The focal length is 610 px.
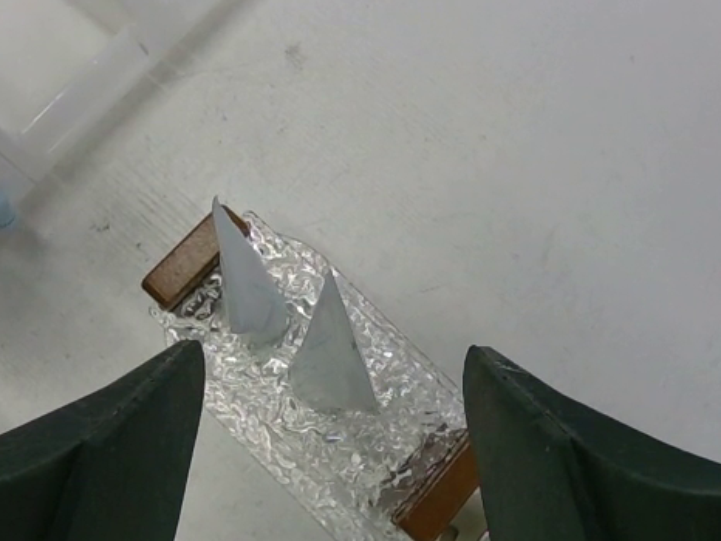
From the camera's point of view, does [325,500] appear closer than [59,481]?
No

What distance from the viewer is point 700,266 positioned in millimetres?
418

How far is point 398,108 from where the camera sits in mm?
420

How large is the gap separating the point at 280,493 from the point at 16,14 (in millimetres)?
360

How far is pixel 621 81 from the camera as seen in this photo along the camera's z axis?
442 mm

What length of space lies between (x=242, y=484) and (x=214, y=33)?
0.979ft

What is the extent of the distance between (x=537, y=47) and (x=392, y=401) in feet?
0.891

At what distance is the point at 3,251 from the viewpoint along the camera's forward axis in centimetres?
37.3

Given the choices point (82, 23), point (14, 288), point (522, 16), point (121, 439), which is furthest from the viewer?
point (522, 16)

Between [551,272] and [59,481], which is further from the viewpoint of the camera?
[551,272]

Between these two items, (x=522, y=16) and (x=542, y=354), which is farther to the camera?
(x=522, y=16)

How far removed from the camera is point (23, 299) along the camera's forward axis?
0.368 m

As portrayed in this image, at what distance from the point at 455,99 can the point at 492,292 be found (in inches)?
5.40

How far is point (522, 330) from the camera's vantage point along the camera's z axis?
1.299ft

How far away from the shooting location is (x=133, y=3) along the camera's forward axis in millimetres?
357

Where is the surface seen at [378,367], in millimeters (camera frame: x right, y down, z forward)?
(11, 60, 379)

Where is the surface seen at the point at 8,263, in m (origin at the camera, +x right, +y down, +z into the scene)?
(-0.219, -0.004, 0.371)

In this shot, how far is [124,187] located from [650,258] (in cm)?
35.2

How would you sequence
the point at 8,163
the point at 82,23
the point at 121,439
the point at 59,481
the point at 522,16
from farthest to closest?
the point at 522,16
the point at 82,23
the point at 8,163
the point at 121,439
the point at 59,481

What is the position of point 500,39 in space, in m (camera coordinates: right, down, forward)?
(0.100, -0.165, 0.439)

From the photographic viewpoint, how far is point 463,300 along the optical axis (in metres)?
0.396

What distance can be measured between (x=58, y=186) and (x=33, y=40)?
0.340 ft

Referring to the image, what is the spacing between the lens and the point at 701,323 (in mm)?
409
